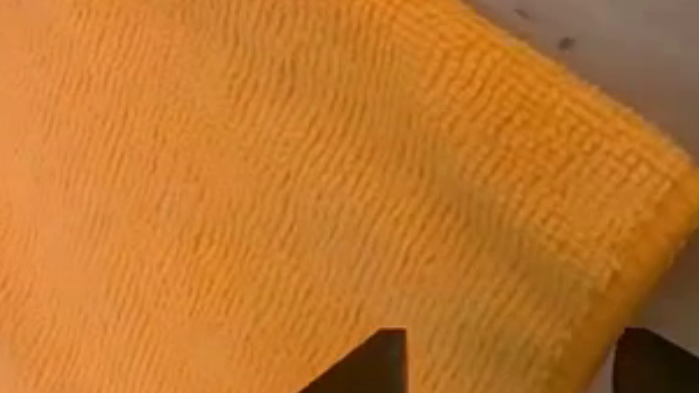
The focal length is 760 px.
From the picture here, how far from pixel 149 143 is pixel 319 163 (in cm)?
3.8

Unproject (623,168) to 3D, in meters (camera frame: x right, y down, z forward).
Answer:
(0.040, -0.004, 0.106)

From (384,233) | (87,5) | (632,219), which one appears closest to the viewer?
(632,219)

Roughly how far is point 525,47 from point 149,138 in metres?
0.08

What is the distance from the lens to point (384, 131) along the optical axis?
4.93 inches

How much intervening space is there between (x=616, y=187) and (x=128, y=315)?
0.339 ft

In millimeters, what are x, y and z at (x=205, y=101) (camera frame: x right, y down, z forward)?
(-26, -17, 143)

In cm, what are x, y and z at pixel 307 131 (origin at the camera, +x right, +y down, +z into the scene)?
(-0.7, -1.1, 13.3)

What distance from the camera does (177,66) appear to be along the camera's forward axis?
0.14 metres

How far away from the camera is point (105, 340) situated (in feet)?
0.55

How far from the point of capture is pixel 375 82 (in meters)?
0.12

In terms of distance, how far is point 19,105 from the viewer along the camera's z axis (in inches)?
6.60

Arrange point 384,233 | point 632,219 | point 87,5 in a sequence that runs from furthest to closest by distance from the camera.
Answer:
point 87,5 > point 384,233 > point 632,219

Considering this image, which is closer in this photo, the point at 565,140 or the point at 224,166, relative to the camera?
the point at 565,140

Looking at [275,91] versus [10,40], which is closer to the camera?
[275,91]

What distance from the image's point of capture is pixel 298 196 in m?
0.14

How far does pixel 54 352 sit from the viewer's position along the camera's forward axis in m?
0.17

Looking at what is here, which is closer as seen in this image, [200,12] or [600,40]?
[600,40]

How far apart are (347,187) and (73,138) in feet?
0.21

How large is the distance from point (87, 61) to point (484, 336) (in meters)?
0.09

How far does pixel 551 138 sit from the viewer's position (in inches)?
4.37

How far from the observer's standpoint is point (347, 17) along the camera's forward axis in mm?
125
